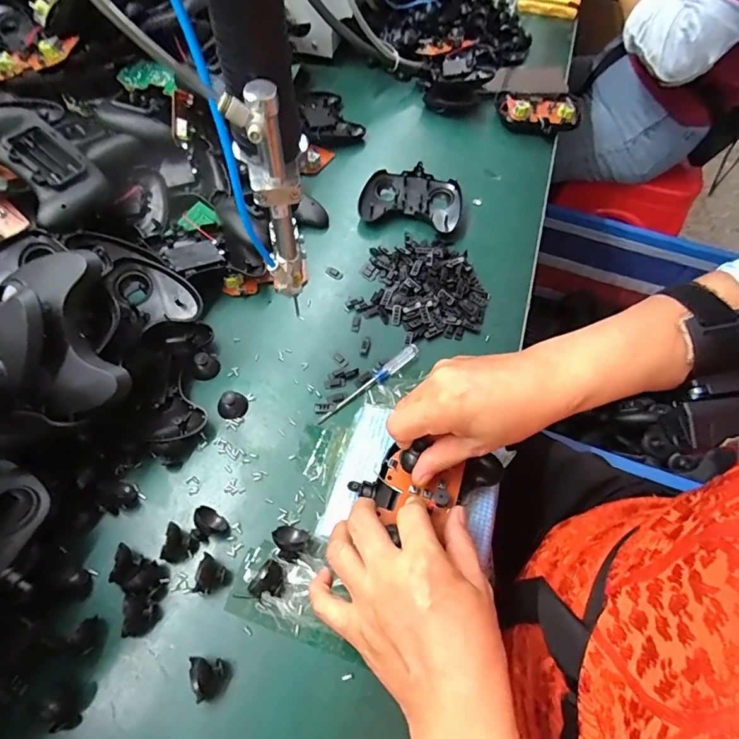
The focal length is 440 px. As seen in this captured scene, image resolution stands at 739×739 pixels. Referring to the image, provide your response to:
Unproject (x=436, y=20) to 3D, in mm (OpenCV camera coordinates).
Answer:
(111, -582, 737)

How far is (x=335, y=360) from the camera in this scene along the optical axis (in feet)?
1.42

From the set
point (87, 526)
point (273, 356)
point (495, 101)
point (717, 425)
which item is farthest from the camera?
point (495, 101)

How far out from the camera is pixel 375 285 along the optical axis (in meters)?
0.48

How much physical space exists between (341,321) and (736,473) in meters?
0.34

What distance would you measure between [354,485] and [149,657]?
7.15 inches

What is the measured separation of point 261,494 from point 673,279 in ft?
3.80

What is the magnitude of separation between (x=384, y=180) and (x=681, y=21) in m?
0.58

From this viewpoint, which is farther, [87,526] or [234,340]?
[234,340]

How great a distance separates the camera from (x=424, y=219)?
0.53 metres

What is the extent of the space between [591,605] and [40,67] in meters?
0.72

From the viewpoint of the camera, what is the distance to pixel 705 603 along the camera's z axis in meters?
0.19

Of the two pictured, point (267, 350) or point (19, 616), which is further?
point (267, 350)

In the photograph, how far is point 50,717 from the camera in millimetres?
275

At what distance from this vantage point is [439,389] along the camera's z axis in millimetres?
287

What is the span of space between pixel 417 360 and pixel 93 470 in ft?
0.97

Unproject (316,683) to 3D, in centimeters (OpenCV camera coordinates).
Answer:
(-3.5, 21.2, 29.8)

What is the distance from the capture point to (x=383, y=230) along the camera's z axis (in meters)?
0.53

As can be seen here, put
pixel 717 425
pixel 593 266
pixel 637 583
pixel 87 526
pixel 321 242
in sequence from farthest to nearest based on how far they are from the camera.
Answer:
pixel 593 266 → pixel 321 242 → pixel 87 526 → pixel 717 425 → pixel 637 583

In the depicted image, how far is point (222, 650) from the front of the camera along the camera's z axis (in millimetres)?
309

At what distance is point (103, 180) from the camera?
460mm

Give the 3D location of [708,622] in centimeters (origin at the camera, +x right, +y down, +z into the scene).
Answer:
(13.9, 10.4, 18.1)

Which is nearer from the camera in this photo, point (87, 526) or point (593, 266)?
point (87, 526)
